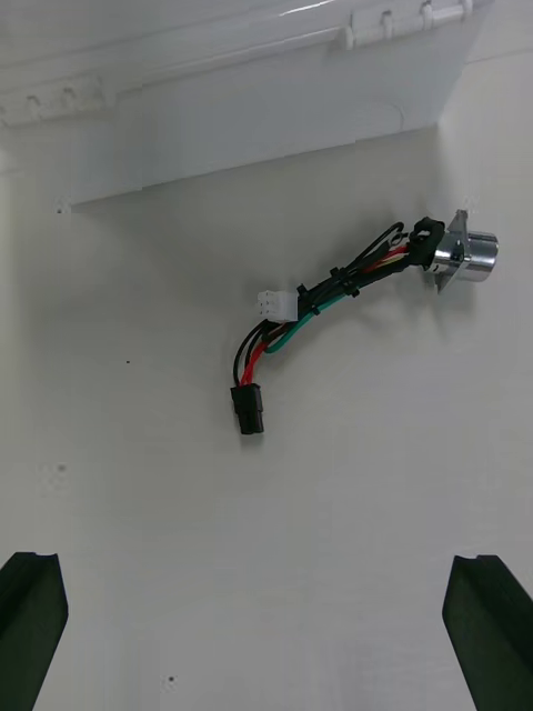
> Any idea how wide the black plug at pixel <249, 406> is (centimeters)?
1.5 centimeters
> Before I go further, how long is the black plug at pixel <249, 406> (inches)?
1.0 inches
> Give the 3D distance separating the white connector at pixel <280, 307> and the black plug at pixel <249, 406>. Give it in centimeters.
5.4 centimeters
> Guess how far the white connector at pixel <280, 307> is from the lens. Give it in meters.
0.219 meters
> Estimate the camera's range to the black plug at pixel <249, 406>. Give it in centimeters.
23.1 centimeters
